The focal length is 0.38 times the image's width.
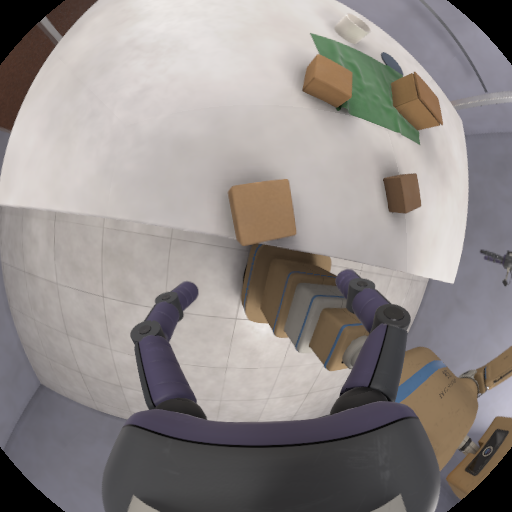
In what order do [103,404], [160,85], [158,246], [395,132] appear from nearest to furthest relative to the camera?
[160,85] → [395,132] → [158,246] → [103,404]

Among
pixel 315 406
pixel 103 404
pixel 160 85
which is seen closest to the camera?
pixel 160 85

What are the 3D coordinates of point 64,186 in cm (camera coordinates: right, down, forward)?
(-38.2, -13.9, 22.8)

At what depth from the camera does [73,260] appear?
941 mm

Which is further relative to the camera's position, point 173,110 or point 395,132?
point 395,132

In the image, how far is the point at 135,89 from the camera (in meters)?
0.220

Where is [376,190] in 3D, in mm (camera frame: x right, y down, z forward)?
(292, -159, 385)

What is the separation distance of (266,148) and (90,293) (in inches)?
58.86

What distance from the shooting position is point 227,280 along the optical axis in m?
1.240

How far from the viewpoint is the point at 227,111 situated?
0.914 feet

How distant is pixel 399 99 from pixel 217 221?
62.7cm

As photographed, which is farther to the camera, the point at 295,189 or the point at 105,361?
the point at 105,361

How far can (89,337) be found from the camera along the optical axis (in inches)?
42.27

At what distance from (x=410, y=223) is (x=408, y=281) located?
1897 mm

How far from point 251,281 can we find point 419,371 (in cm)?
89.9

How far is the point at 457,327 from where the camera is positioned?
129.8cm

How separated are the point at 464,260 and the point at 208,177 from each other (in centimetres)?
287.7

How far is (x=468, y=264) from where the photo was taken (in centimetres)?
130.5

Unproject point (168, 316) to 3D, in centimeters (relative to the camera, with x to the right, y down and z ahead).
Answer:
(-5.0, 3.5, 9.8)

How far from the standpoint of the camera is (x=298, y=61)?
272mm

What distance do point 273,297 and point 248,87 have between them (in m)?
0.863

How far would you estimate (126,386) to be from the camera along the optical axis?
1241 millimetres

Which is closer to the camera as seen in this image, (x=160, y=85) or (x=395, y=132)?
(x=160, y=85)
